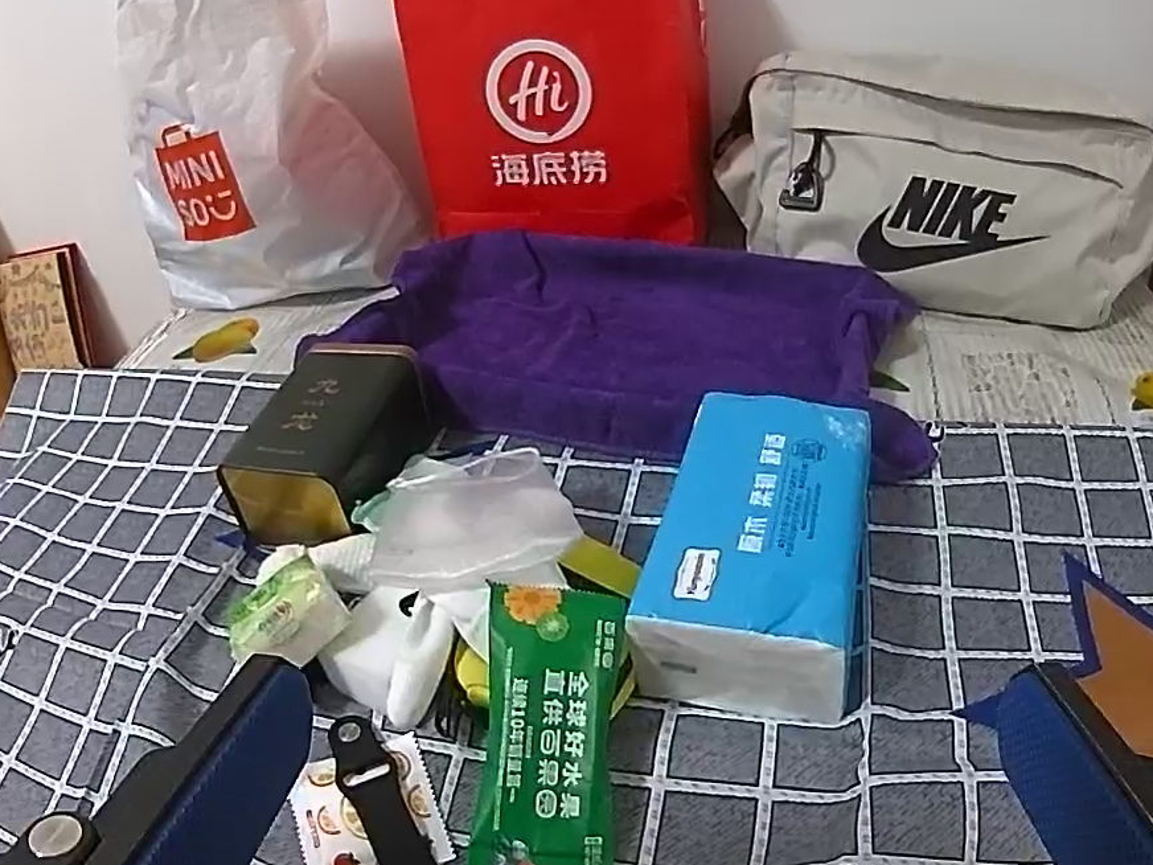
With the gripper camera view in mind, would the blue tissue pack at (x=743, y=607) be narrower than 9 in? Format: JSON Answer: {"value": true}
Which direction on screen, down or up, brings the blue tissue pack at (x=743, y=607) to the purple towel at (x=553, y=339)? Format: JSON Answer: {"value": "up"}
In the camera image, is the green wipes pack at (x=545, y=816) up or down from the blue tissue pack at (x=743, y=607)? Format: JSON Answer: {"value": "down"}
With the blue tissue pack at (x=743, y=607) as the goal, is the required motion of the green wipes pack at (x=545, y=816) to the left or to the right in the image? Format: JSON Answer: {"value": "right"}
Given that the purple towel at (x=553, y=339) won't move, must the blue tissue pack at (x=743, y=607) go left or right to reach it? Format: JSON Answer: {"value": "left"}
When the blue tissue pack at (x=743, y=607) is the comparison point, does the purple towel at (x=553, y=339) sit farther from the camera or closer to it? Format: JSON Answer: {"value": "farther"}
